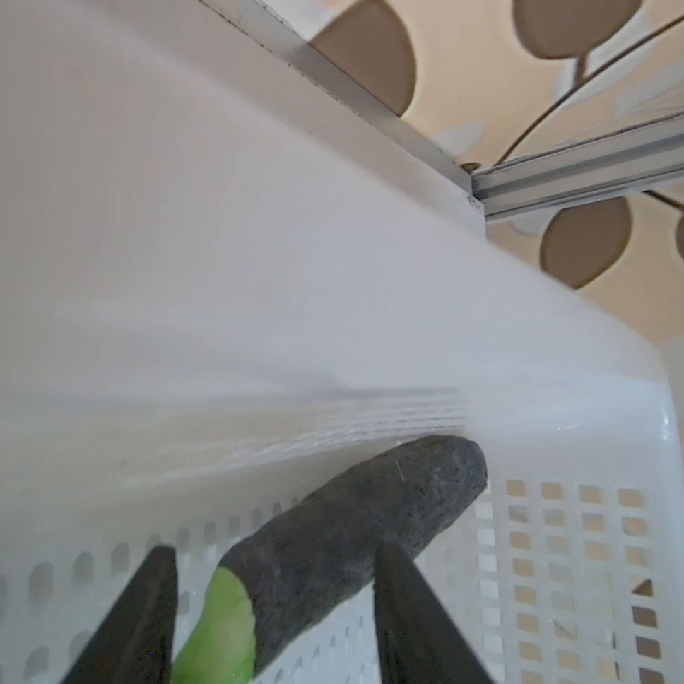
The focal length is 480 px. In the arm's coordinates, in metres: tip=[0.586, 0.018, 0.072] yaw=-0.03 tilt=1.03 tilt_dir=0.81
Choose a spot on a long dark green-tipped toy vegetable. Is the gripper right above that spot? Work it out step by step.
Long dark green-tipped toy vegetable: pixel (398, 497)
Going straight down, the gripper lands at: (135, 531)
Offset right in the image ≈ 0.084 m
Offset up in the image ≈ 0.002 m
Image right, in the arm's axes = (cos(yaw), sin(yaw)) = (cos(-0.03), sin(-0.03)) = (1.000, -0.030)
Image up, in the arm's axes = (-sin(yaw), cos(yaw)) = (0.030, 1.000)
Move = offset right * image right + offset up * image up = 0.084 * (1.000, -0.030) + 0.002 * (0.030, 1.000) = (0.084, -0.001) m
Goal = tip + move = (0.586, 0.018) + (0.084, -0.001) = (0.670, 0.017) m
Length of the move = sqrt(0.084^2 + (-0.001)^2) = 0.084 m
Lined up (within 0.02 m)? 0.084 >= 0.02, so no
